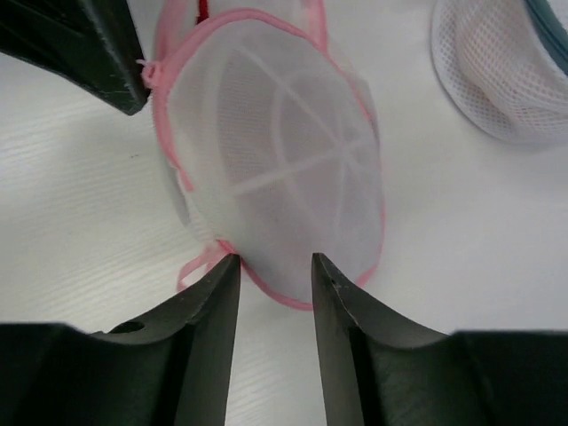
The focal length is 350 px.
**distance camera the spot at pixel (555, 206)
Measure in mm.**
302 millimeters, roughly.

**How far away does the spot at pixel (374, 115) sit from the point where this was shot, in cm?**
It's about 28 centimeters away.

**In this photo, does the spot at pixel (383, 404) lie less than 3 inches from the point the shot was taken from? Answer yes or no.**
yes

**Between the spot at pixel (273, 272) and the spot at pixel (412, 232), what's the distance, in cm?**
Straight line: 15 centimeters.

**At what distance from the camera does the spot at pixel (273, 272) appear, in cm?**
Somewhere near 16 centimeters.

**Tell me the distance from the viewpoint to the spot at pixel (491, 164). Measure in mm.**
295 millimeters from the camera.

